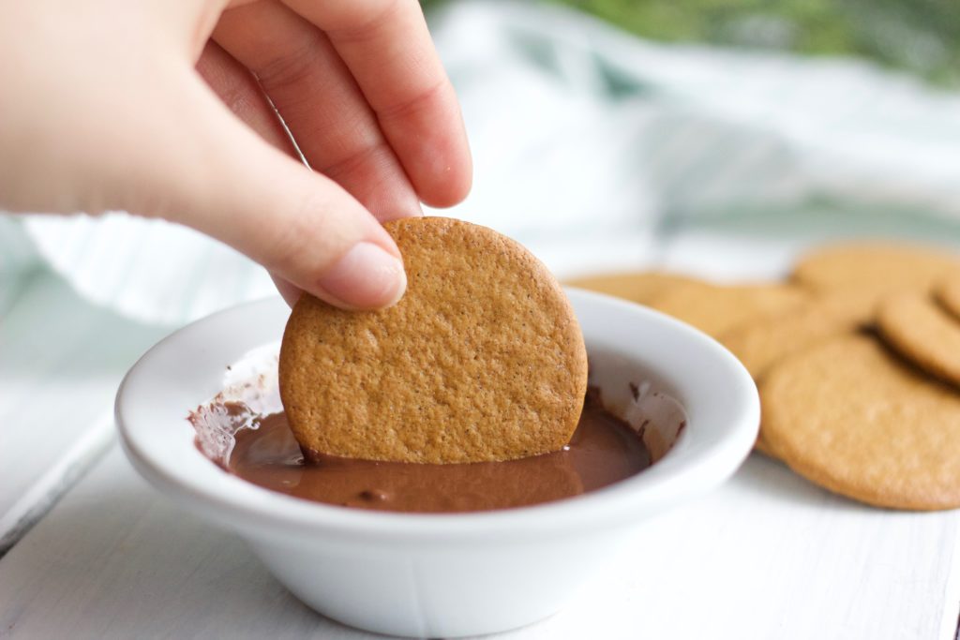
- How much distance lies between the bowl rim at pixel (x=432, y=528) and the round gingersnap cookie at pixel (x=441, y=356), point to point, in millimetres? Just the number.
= 61
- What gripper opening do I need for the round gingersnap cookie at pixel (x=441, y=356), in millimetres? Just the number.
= 59
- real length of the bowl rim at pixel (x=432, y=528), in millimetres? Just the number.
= 106
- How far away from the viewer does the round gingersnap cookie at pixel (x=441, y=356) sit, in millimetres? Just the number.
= 310
